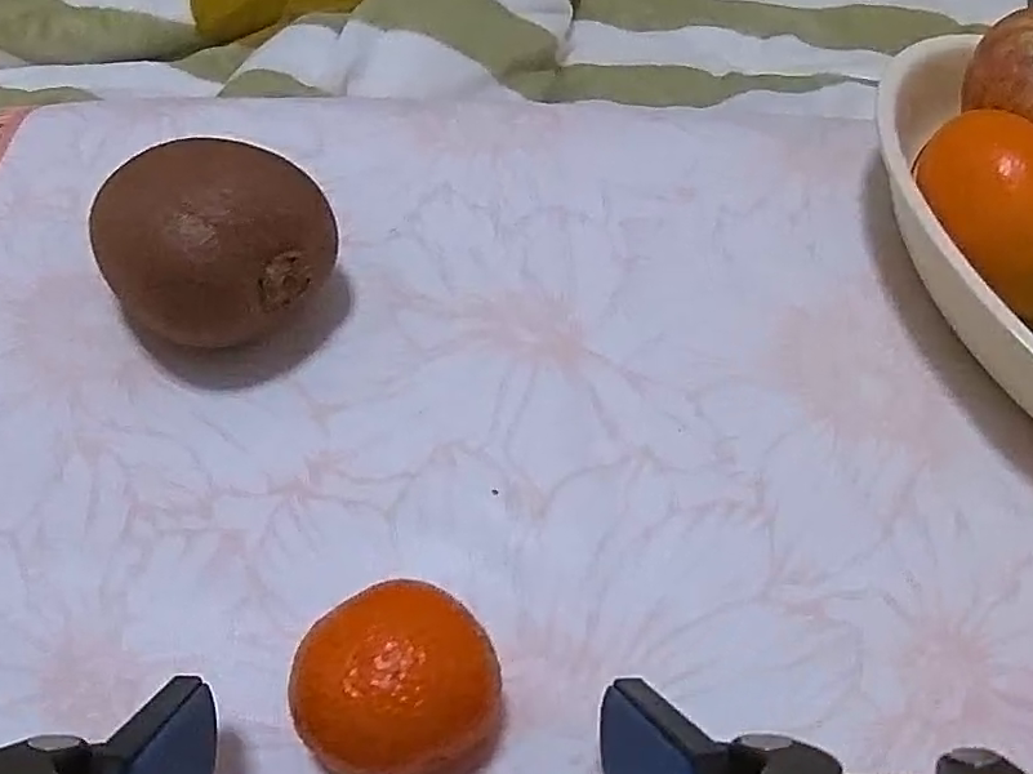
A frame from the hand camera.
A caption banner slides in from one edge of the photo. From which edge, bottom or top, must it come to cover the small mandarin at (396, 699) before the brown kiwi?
Bottom
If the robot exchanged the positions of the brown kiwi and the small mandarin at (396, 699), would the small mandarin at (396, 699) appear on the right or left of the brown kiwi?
Left
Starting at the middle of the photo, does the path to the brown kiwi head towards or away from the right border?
Away from
